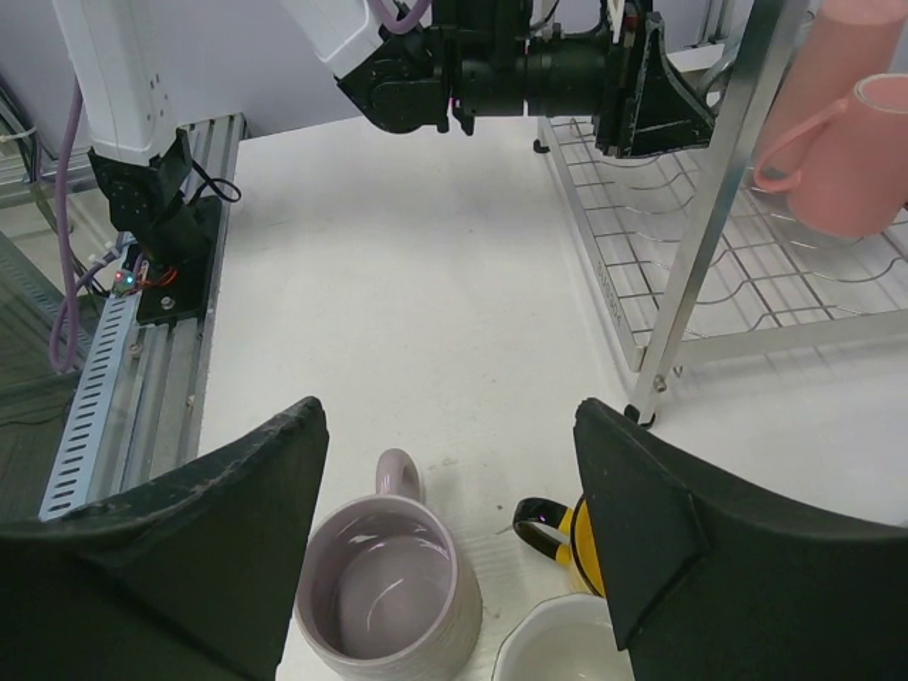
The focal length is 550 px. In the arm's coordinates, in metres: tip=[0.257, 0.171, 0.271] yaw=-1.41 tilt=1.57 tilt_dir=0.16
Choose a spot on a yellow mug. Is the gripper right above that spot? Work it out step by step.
Yellow mug: pixel (575, 552)
Where the gripper would land: (499, 629)
Offset right in the picture ≈ 0.044 m
Offset up in the picture ≈ 0.018 m
Picture right, in the arm's axes = (cos(yaw), sin(yaw)) = (cos(-1.41), sin(-1.41)) = (0.160, -0.987)
Picture up, in the arm's axes = (-sin(yaw), cos(yaw)) = (0.987, 0.160)
Move = offset right × picture right + offset up × picture up = 0.044 × (0.160, -0.987) + 0.018 × (0.987, 0.160) = (0.025, -0.041) m
Target = tip + move = (0.257, 0.171) + (0.025, -0.041) = (0.282, 0.130) m
Length of the move = √(0.025² + (-0.041)²) = 0.048 m
Lined up (within 0.02 m)? 0.048 ≥ 0.02, so no
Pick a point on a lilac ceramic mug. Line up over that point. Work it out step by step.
Lilac ceramic mug: pixel (389, 602)
Where the gripper would land: (499, 629)
Offset right in the picture ≈ -0.071 m
Offset up in the picture ≈ 0.018 m
Picture right, in the arm's axes = (cos(yaw), sin(yaw)) = (cos(-1.41), sin(-1.41)) = (0.160, -0.987)
Picture up, in the arm's axes = (-sin(yaw), cos(yaw)) = (0.987, 0.160)
Move = offset right × picture right + offset up × picture up = -0.071 × (0.160, -0.987) + 0.018 × (0.987, 0.160) = (0.006, 0.073) m
Target = tip + move = (0.257, 0.171) + (0.006, 0.073) = (0.263, 0.244) m
Length of the move = √(0.006² + 0.073²) = 0.073 m
Lined up before moving (within 0.02 m)? 0.073 ≥ 0.02, so no
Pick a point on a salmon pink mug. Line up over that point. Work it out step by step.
Salmon pink mug: pixel (846, 190)
Where the gripper would land: (499, 629)
Offset right in the picture ≈ 0.291 m
Offset up in the picture ≈ 0.285 m
Picture right, in the arm's axes = (cos(yaw), sin(yaw)) = (cos(-1.41), sin(-1.41)) = (0.160, -0.987)
Picture up, in the arm's axes = (-sin(yaw), cos(yaw)) = (0.987, 0.160)
Move = offset right × picture right + offset up × picture up = 0.291 × (0.160, -0.987) + 0.285 × (0.987, 0.160) = (0.328, -0.242) m
Target = tip + move = (0.257, 0.171) + (0.328, -0.242) = (0.585, -0.071) m
Length of the move = √(0.328² + (-0.242)²) = 0.408 m
Lined up before moving (within 0.02 m)? 0.408 ≥ 0.02, so no
